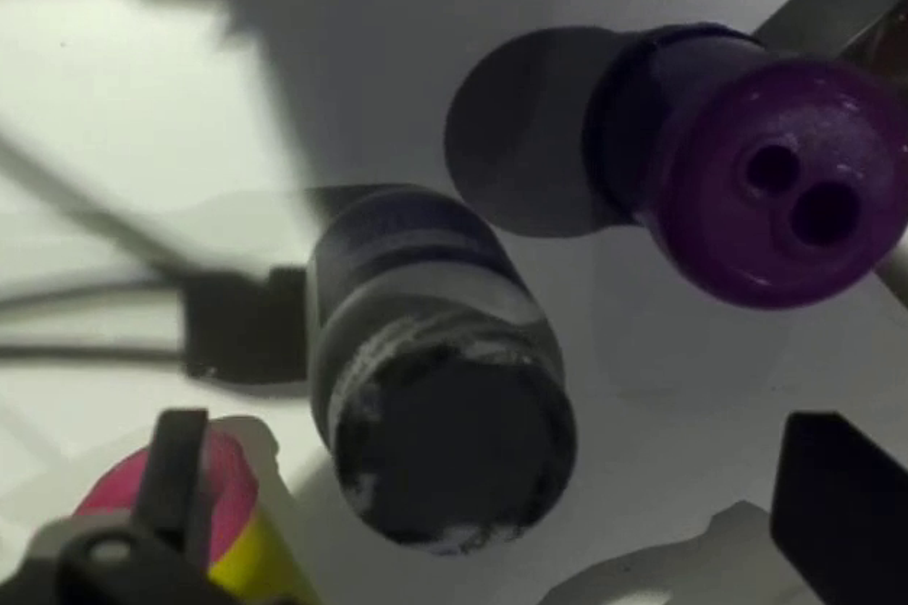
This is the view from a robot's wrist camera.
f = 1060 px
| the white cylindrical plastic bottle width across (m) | 0.044 |
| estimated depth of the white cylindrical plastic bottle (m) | 0.166 |
